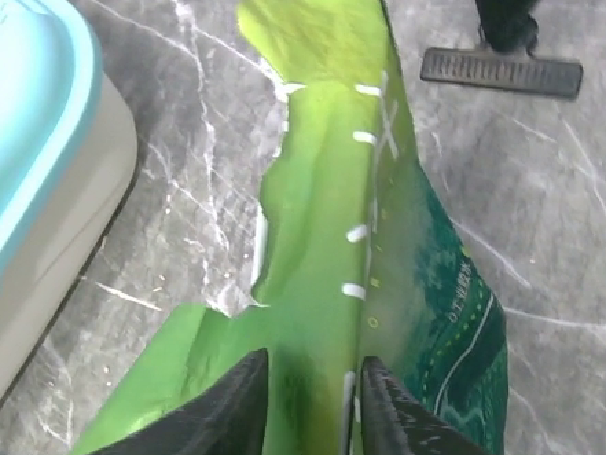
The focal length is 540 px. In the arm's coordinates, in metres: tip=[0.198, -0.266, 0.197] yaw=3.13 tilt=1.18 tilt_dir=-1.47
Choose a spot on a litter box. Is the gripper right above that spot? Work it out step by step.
Litter box: pixel (3, 217)
Where the gripper would land: (314, 367)
Gap right in the picture ≈ -0.217 m
Gap up in the picture ≈ 0.107 m
Picture right, in the arm's axes = (cos(yaw), sin(yaw)) = (cos(3.13), sin(3.13)) = (-1.000, 0.012)
Picture up, in the arm's axes = (-sin(yaw), cos(yaw)) = (-0.012, -1.000)
Move = gap right · picture right + gap up · picture up = -0.217 · (-1.000, 0.012) + 0.107 · (-0.012, -1.000) = (0.216, -0.110) m
Goal = tip + move = (0.198, -0.266) + (0.216, -0.110) = (0.414, -0.376) m
Length of the move = √(0.216² + (-0.110)²) = 0.242 m
Lined up (within 0.02 m)? 0.242 ≥ 0.02, so no
